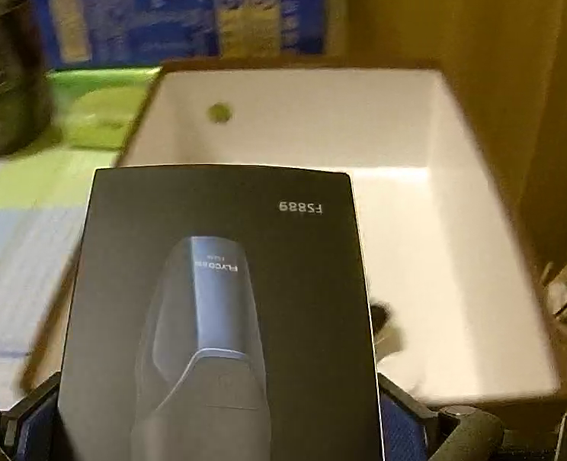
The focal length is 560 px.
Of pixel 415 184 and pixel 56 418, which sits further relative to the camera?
pixel 415 184

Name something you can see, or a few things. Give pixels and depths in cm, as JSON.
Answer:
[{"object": "black shaver box", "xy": [220, 351], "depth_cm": 12.1}]

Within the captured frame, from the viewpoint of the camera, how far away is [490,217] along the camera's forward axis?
351 millimetres

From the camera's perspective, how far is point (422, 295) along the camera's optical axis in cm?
42.6

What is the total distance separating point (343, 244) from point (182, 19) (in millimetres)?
415

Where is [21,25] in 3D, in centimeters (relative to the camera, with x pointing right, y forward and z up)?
(-27.4, 53.6, 22.2)

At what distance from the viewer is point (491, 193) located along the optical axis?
13.70 inches

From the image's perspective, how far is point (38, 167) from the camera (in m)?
0.58

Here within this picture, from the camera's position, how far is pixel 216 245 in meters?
0.14

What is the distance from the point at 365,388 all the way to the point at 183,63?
0.42 m

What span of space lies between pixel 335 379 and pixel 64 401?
0.06 meters

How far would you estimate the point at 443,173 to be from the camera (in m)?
0.49

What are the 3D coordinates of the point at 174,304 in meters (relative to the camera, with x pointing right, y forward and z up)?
(-0.024, 0.127, -0.017)

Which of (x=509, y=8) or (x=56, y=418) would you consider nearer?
(x=56, y=418)

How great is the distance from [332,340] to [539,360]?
178 mm

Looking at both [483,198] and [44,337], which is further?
[483,198]

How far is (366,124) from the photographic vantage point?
51.9cm

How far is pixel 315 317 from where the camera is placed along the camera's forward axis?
0.13 metres
